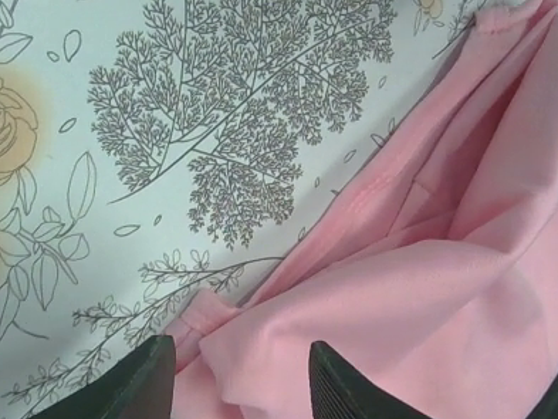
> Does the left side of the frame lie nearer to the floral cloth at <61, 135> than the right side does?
Yes
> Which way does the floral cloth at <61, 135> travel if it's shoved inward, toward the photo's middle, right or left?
Right
